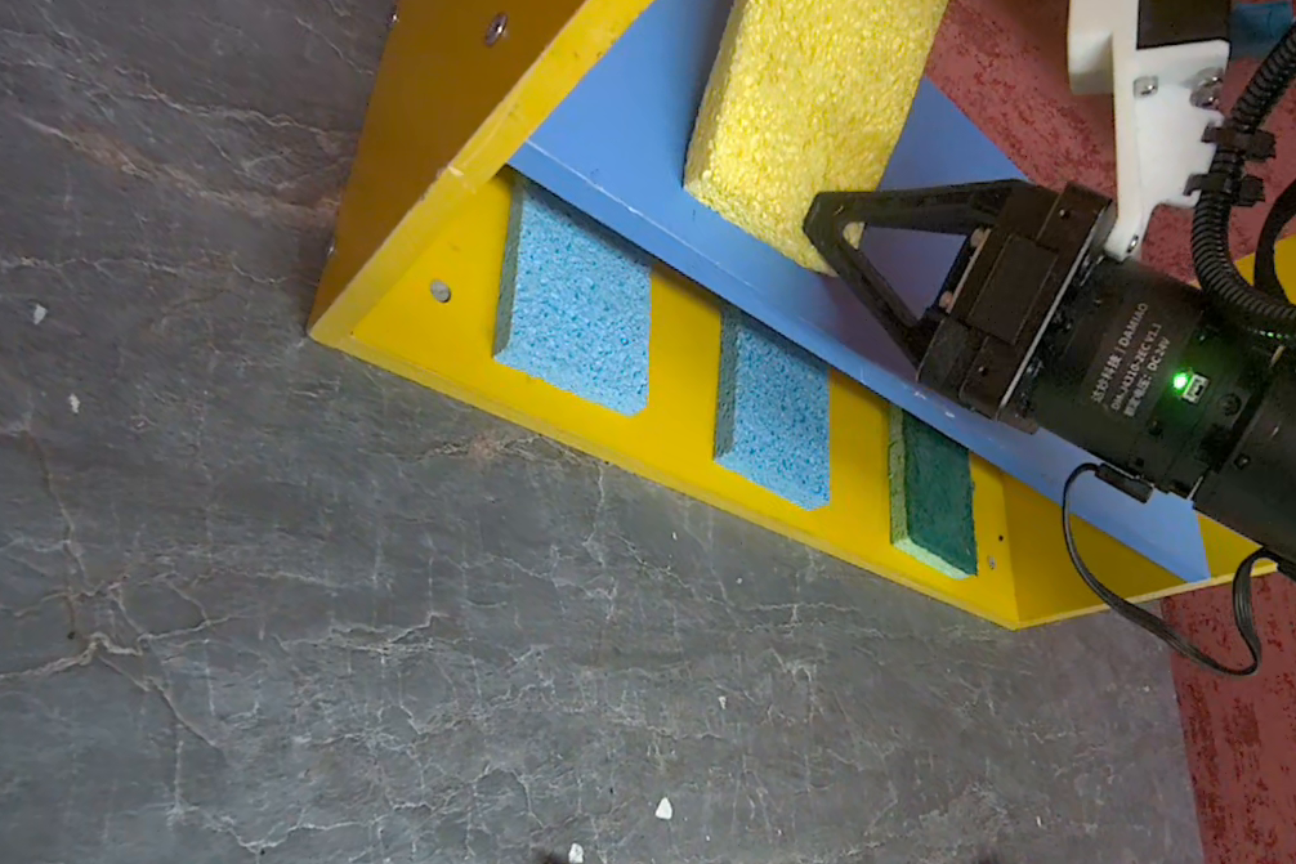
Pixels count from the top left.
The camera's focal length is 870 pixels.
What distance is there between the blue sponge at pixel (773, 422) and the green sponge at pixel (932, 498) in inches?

5.6 inches.

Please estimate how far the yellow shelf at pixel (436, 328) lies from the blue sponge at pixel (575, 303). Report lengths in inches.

2.6 inches.

